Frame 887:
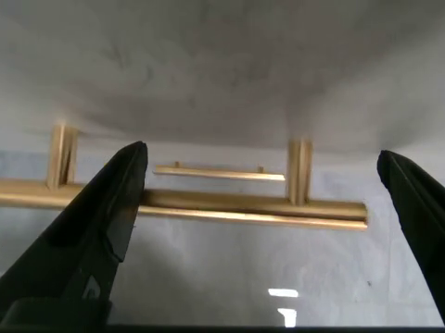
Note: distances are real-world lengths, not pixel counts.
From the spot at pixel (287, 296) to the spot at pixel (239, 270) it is 9 cm.
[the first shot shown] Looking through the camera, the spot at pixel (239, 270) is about 53 cm away.
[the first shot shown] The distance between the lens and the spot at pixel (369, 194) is 52 cm.
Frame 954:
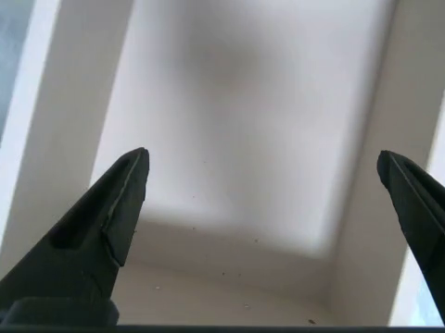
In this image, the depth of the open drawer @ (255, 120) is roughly 38 cm.
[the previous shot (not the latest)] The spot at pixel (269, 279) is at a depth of 52 cm.
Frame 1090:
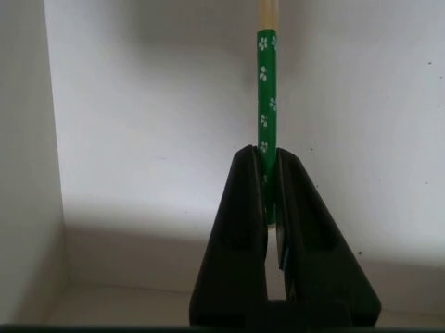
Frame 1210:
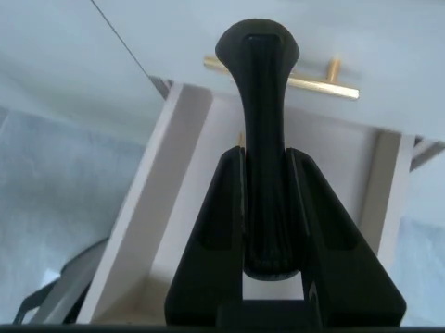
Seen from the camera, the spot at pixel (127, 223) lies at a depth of 44 cm.
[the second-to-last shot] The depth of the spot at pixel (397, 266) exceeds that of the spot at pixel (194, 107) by 4 cm.
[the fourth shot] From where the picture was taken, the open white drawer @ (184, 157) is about 55 cm away.
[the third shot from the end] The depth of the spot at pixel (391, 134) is 30 cm.
